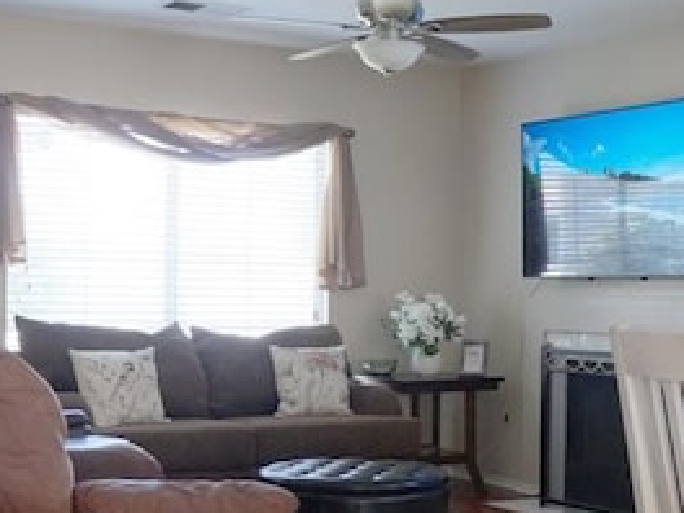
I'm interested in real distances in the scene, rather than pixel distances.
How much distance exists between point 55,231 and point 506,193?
2.69 meters

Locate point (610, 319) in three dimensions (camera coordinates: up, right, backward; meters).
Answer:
(-0.35, 1.51, -7.17)

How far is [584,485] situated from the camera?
274 inches

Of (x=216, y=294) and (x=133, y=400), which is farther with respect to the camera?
(x=216, y=294)

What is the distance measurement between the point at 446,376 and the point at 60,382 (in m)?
2.25

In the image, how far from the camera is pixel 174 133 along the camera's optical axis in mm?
7414

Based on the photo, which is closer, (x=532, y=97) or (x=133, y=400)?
(x=133, y=400)

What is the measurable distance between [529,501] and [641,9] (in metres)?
2.82

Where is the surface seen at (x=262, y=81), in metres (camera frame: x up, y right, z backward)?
(1.02, -0.45, -7.86)

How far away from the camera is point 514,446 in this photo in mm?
7857

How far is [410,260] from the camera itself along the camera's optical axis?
27.3ft

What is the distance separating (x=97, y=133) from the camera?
23.9 feet

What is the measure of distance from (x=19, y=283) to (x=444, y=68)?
3.01 meters

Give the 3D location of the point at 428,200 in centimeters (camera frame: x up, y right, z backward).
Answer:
(36, 56, -841)

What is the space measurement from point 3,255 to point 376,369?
219 centimetres

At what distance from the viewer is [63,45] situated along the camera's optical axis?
24.0ft

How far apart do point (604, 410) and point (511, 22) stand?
8.31 ft

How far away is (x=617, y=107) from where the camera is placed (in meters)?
7.18

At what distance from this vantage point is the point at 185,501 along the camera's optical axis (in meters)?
3.41

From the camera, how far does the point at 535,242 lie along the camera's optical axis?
759 cm
